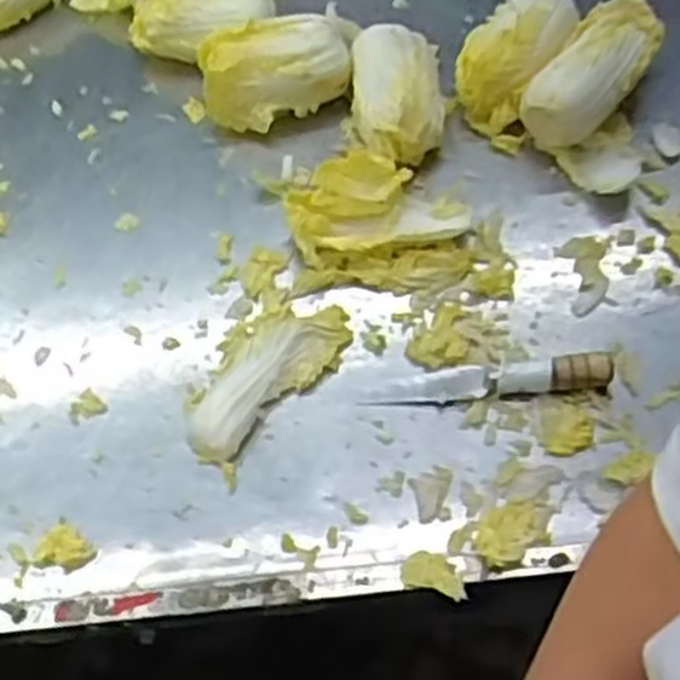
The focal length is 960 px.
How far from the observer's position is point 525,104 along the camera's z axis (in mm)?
864

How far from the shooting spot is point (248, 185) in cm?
89.0

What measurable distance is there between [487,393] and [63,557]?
0.34 m

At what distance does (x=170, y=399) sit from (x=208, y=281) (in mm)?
120

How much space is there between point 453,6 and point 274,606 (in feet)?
2.10

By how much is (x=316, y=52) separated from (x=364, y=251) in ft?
0.68

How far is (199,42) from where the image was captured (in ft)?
3.07

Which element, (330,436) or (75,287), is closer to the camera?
(330,436)

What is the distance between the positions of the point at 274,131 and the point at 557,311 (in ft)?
1.07

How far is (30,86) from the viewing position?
0.97 m

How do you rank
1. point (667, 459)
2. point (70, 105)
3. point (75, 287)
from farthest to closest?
point (70, 105)
point (75, 287)
point (667, 459)

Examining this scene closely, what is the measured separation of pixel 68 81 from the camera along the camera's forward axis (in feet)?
3.20

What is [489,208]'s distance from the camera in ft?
2.80

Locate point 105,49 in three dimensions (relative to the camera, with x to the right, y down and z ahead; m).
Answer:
(-0.247, -0.307, 1.001)

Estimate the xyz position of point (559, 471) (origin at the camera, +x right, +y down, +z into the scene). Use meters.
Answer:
(0.166, 0.099, 0.725)

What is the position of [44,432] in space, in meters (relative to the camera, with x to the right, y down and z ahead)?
(-0.238, 0.075, 0.770)

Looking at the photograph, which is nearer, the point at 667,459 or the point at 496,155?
the point at 667,459

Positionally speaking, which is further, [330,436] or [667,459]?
[330,436]

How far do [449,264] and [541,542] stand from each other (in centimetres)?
25.2

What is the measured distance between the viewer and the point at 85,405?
778mm

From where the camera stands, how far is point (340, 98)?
91.6 cm

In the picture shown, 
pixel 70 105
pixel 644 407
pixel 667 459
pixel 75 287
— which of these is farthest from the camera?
pixel 70 105

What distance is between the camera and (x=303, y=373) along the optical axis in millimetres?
775
